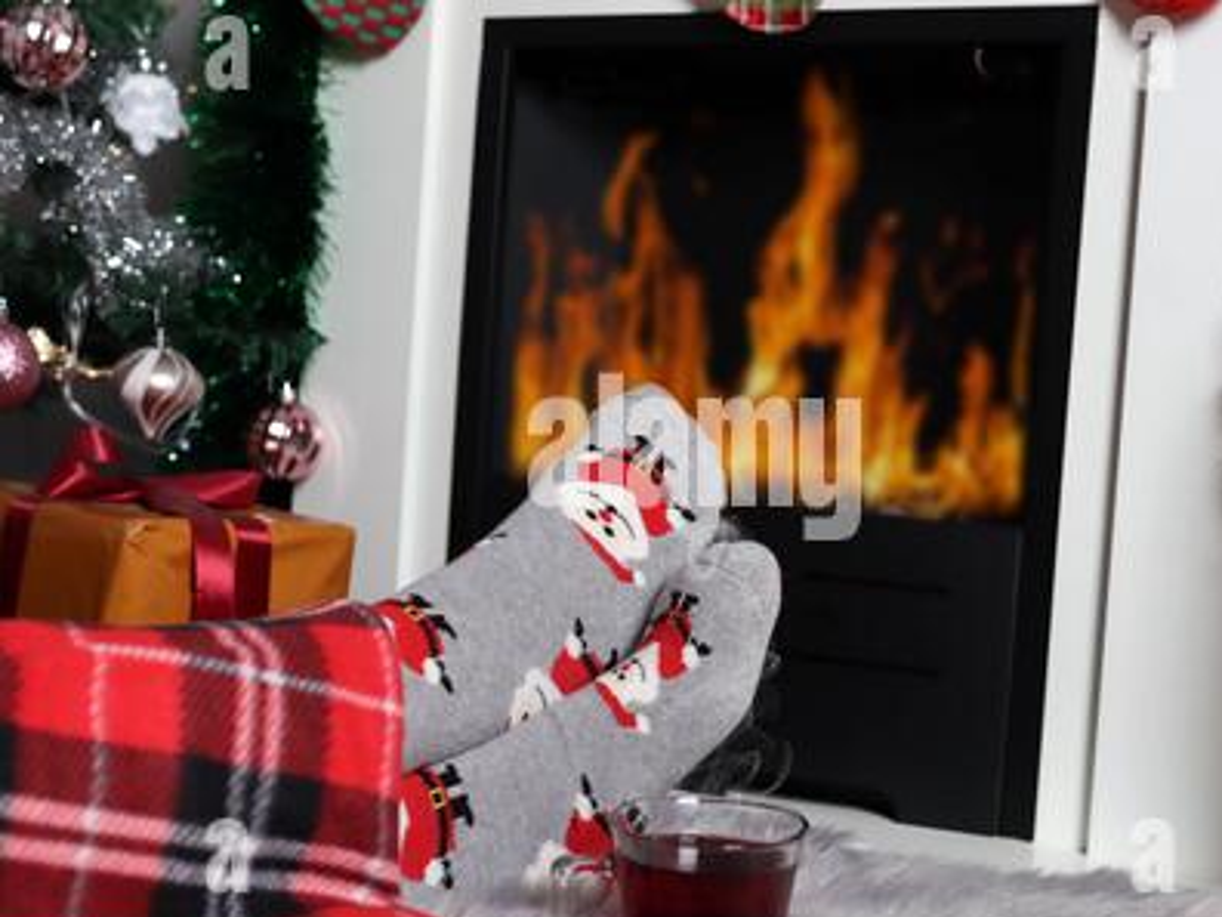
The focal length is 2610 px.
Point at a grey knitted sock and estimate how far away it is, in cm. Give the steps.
Pixel: (556, 578)
Endpoints: (405, 767), (698, 430)
Size in the image = √((698 − 405)² + (767 − 430)²) = 447 px
Physical size ≈ 25.7 cm
Depth = focal length × physical size ÷ size in the image = 2610 × 25.7 ÷ 447 = 150.1 cm
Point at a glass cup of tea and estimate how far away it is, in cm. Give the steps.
Pixel: (705, 859)
Endpoints: (615, 859), (797, 862)
Size in the image = √((797 − 615)² + (862 − 859)²) = 182 px
Physical size ≈ 7.7 cm
Depth = focal length × physical size ÷ size in the image = 2610 × 7.7 ÷ 182 = 110.4 cm
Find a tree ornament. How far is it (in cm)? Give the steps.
Pixel: (158, 387)
Endpoints: (146, 347), (168, 436)
Size in the image = √((168 − 146)² + (436 − 347)²) = 92 px
Physical size ≈ 6.8 cm
Depth = focal length × physical size ÷ size in the image = 2610 × 6.8 ÷ 92 = 192.9 cm
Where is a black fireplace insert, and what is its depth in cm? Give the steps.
Pixel: (816, 297)
Endpoints: (668, 20), (1032, 829)
Size in the image = √((1032 − 668)² + (829 − 20)²) = 887 px
Physical size ≈ 66.3 cm
Depth = focal length × physical size ÷ size in the image = 2610 × 66.3 ÷ 887 = 195.1 cm
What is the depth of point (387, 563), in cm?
200.0
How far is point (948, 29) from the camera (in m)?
1.809
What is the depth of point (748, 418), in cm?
200.2
